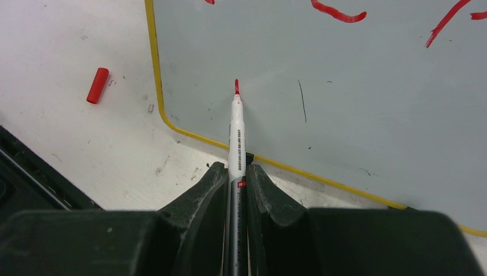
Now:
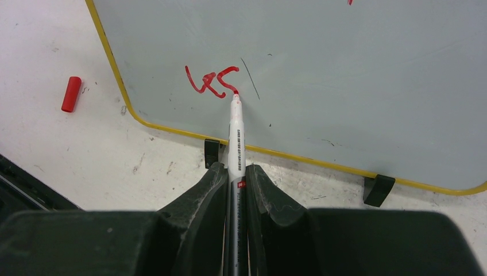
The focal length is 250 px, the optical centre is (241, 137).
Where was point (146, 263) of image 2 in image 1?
on the gripper
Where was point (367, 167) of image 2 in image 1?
[398, 199]
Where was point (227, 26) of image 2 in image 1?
[291, 47]
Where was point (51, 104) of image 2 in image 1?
[75, 93]
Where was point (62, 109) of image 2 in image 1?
[87, 99]
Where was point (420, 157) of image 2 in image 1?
[455, 197]
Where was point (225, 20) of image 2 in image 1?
[290, 41]
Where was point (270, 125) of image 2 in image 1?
[309, 146]
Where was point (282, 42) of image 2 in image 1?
[344, 71]
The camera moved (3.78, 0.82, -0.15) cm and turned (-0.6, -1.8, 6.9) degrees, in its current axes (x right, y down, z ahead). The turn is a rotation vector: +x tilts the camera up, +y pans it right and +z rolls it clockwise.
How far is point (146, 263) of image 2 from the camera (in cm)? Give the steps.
Same point in image 1: it moves with the camera, so can't triangulate
Depth ≈ 3.1 cm
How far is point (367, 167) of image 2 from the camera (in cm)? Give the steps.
Same point in image 1: (398, 199)
Lens distortion: small
Without the rotation = (398, 199) rotated by (0.6, 1.8, -6.9) degrees = (415, 177)
Shift in x = 415 − 367 = 48 px
Pixels from centre = 415 − 241 = 174 px
Depth = (focal length × move right − pixels from centre × move ahead) ÷ shift = (250 × 3.78 − 174 × (-0.15)) ÷ 48 = (945 − (-26.1)) ÷ 48 = 971.1 ÷ 48 = 20.2 cm
